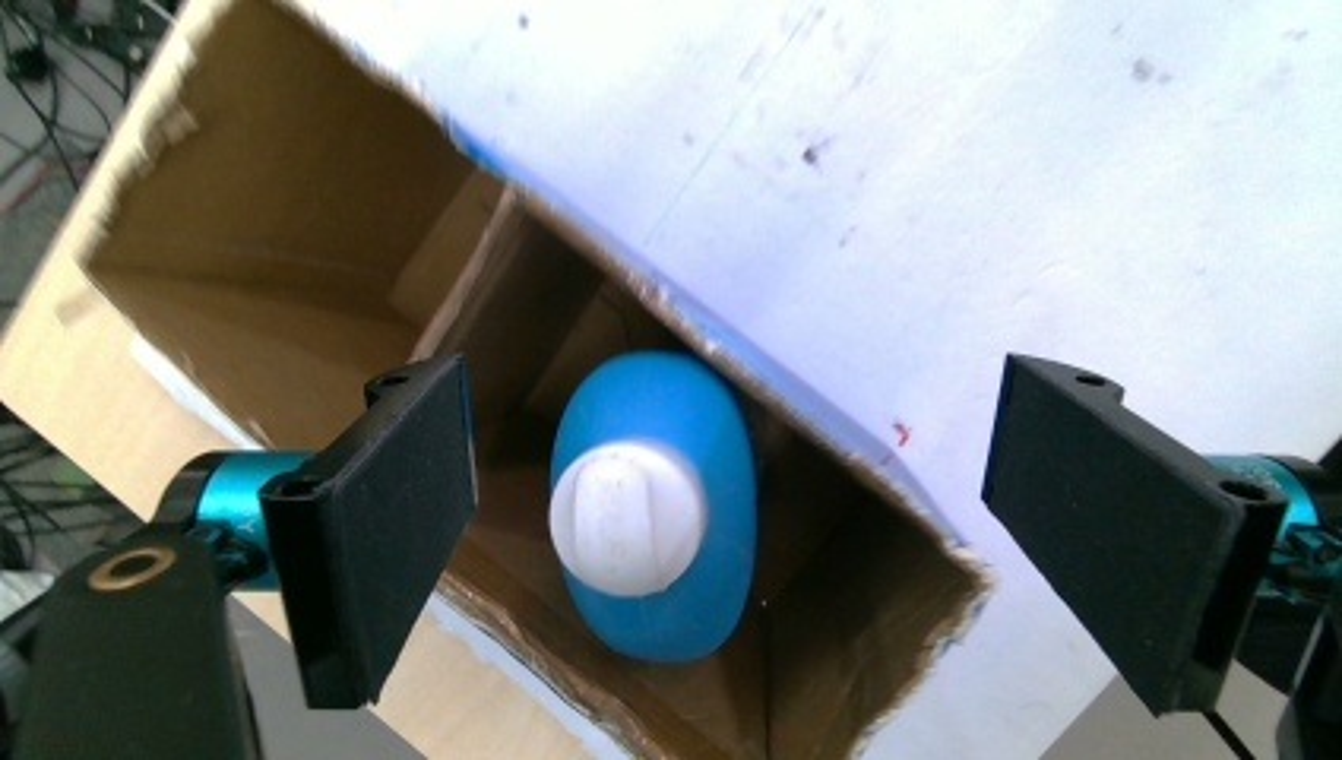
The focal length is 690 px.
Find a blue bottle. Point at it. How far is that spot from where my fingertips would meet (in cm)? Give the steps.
Where the fingertips would meet: at (729, 425), depth ≈ 11.4 cm
Blue bottle: at (659, 508), depth ≈ 13.7 cm
Ahead = object depth - fingertip depth = 13.7 - 11.4 = 2.3 cm
Right of the fingertips ≈ -1.2 cm
Down from the fingertips ≈ 1.8 cm
Distance = √(ahead² + right² + down²) = √(2.3² + (-1.2)² + 1.8²) = 3.2 cm
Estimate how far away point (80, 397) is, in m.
0.407
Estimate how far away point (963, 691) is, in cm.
32.6
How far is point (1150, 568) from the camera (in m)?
0.074
